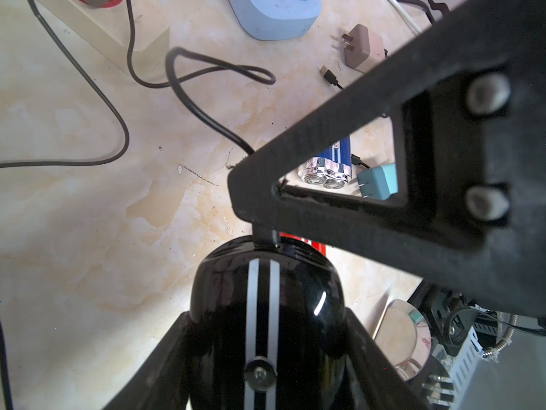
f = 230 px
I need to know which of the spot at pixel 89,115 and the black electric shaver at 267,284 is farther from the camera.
the spot at pixel 89,115
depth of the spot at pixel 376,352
2.7in
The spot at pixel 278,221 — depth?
2.8in
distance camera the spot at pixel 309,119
2.4in
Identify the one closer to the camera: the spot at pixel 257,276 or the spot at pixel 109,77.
the spot at pixel 257,276
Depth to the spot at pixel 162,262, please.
6.5in
